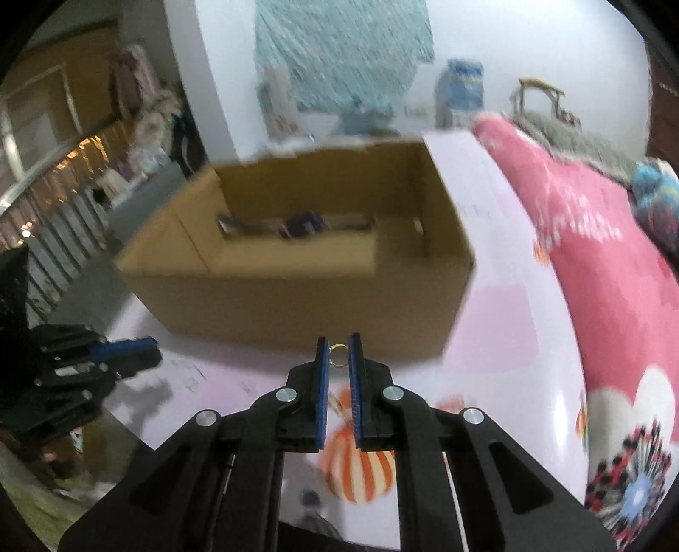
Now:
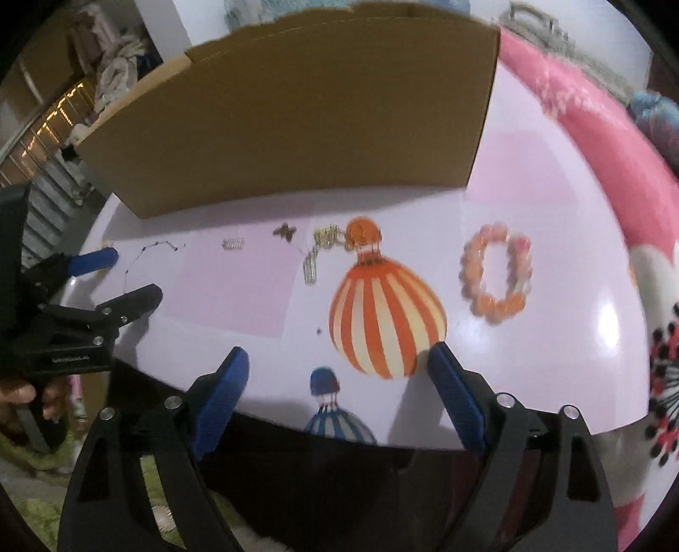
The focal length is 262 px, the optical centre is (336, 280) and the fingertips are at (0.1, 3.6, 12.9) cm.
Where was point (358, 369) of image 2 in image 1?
[333, 493]
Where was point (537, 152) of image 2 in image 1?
[517, 308]
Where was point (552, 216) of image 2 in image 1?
[512, 379]
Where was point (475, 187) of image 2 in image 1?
[453, 354]
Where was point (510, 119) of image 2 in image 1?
[500, 267]
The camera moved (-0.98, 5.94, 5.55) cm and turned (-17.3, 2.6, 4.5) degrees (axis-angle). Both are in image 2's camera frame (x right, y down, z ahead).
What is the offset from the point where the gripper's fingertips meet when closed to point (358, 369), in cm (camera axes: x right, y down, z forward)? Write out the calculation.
Same point in image 1: (333, 493)
Lens distortion: too large to triangulate
Depth ≈ 12.1 cm
Right of the camera ≈ 1.0 cm
Down from the camera ≈ 4.3 cm
Offset = (right, down, depth) - fingertips = (1.0, 4.3, 12.1) - (0.1, 3.6, 12.9) = (0.9, 0.7, -0.8) cm
Would the fingertips close on that exact spot? yes
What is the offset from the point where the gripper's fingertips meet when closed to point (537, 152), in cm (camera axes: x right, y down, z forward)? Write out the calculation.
Same point in image 1: (517, 308)
Lens distortion: too large to triangulate
Depth ≈ 15.1 cm
Right of the camera ≈ 16.9 cm
Down from the camera ≈ -10.8 cm
Offset = (right, down, depth) - fingertips = (16.9, -10.8, 15.1) - (0.1, 3.6, 12.9) = (16.8, -14.4, 2.2) cm
Would the fingertips close on that exact spot? no
